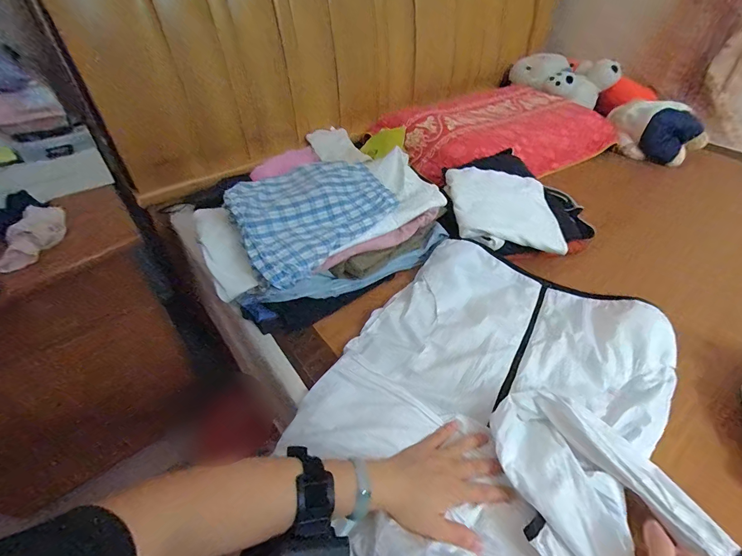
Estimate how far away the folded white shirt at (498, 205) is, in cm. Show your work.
Opposite edges: (447, 170), (566, 253)
Actual span ≈ 28.1 cm
Span in the image = √((566 − 447)² + (253 − 170)²) = 145 px
Focal length ≈ 360 px
Depth = focal length × actual span ÷ span in the image = 360 × 28.1 ÷ 145 = 69.8 cm
